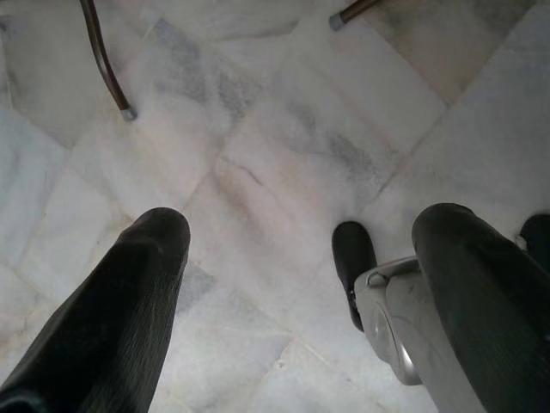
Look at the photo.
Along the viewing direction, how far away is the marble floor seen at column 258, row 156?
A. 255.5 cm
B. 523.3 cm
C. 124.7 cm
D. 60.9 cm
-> D
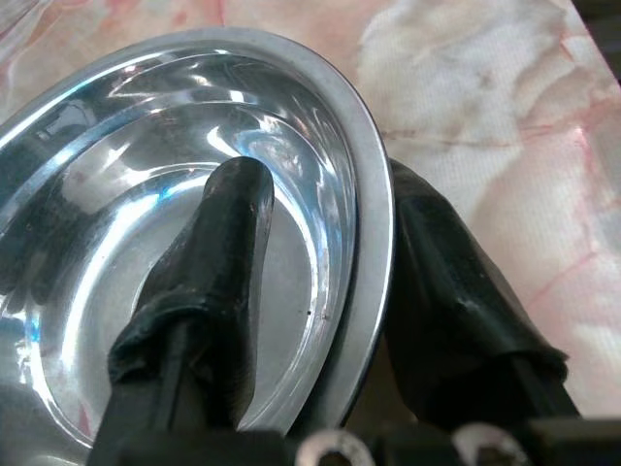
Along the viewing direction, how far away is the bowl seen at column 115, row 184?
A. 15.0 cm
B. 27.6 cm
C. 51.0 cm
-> A
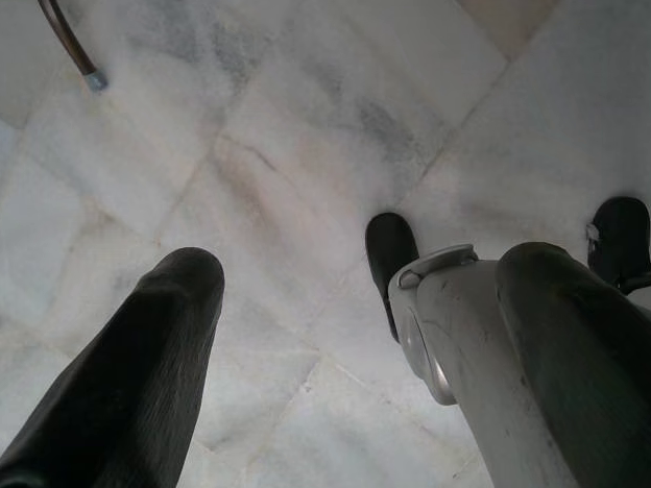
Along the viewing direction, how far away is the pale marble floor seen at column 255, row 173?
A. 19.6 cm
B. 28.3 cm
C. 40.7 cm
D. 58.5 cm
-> D
